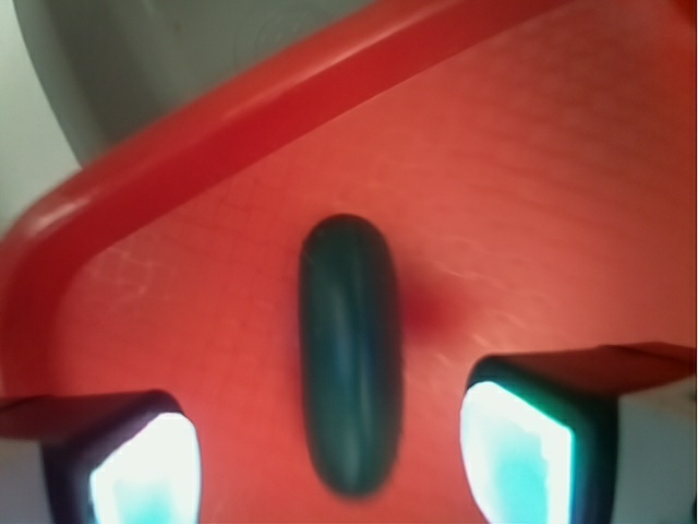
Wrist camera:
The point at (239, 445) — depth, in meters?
0.117 m
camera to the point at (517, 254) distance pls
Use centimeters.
11.2 cm
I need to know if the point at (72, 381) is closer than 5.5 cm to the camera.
nope
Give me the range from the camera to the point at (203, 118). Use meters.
0.102 m
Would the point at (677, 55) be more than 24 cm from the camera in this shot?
nope
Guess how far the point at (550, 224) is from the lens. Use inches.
4.4 in
